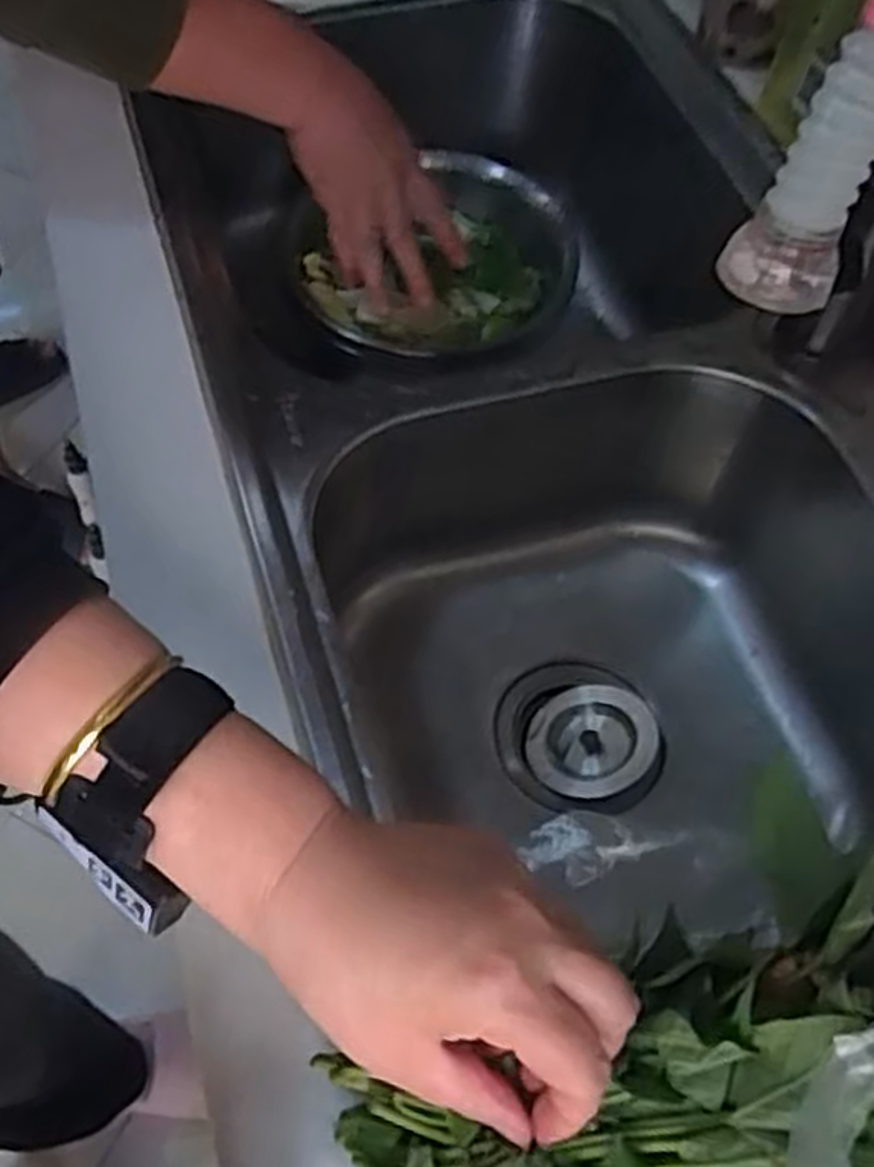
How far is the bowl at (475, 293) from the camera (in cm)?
82.5
